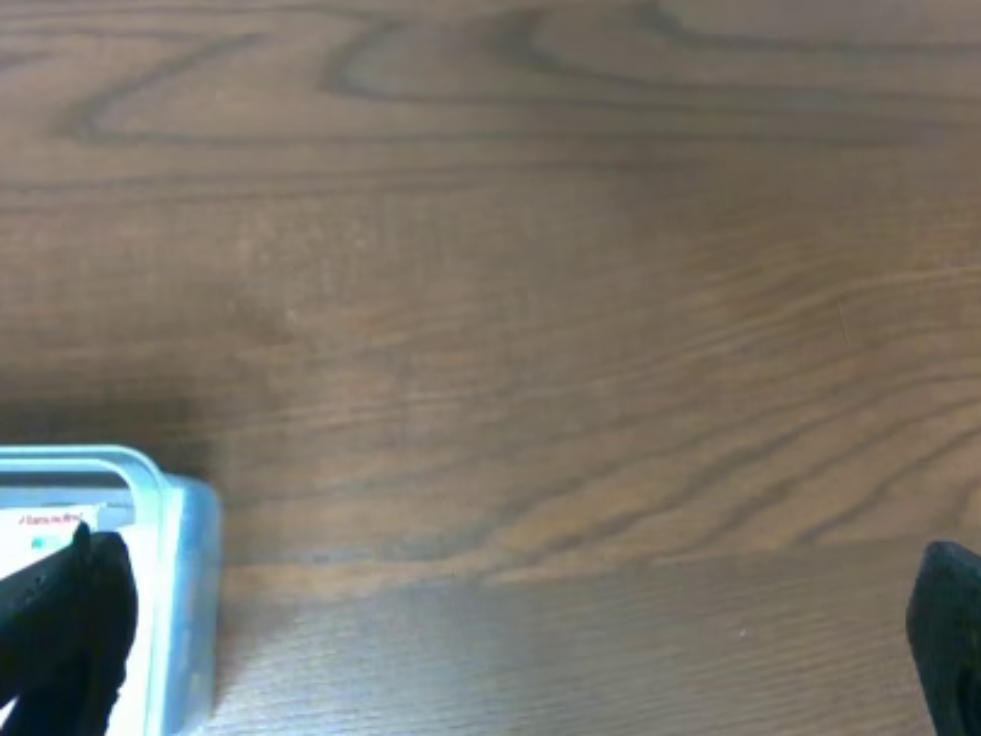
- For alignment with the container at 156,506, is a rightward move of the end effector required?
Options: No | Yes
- No
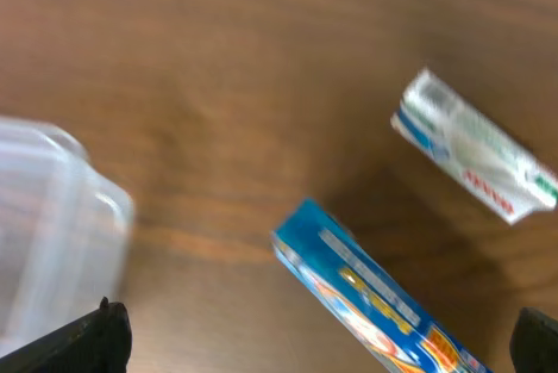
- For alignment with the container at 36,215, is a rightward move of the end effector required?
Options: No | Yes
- No
